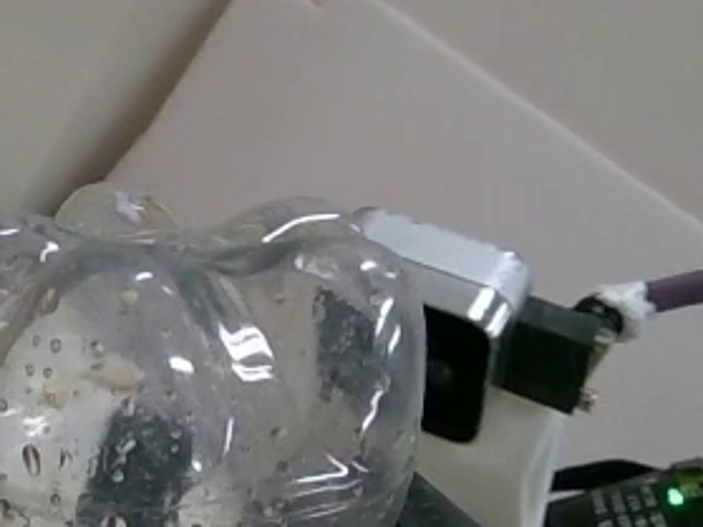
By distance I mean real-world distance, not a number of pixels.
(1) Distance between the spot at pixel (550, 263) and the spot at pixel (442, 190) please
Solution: 107 mm
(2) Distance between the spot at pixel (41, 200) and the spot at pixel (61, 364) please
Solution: 903 mm
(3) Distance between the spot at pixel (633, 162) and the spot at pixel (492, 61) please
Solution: 139 mm
